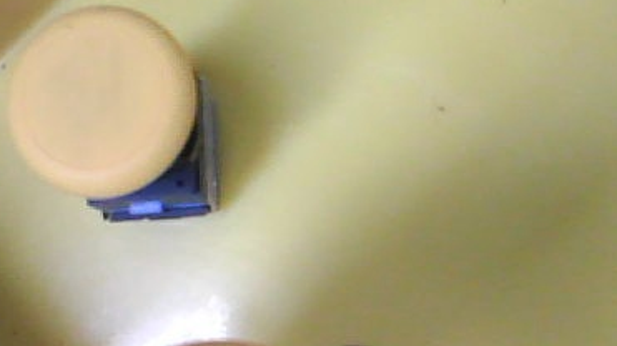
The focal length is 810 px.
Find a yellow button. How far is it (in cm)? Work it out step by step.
Position in the image: (103, 88)
Edge pixels: (103, 7), (103, 197)
Size in pixels = 197 - 7 = 190 px
True size ≈ 3.7 cm
Distance = focal length · true size / size in pixels = 810 · 3.7 / 190 = 15.8 cm
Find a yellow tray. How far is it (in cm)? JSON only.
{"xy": [463, 29], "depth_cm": 22.2}
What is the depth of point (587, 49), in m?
0.217
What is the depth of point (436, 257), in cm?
21.5
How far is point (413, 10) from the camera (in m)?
0.225
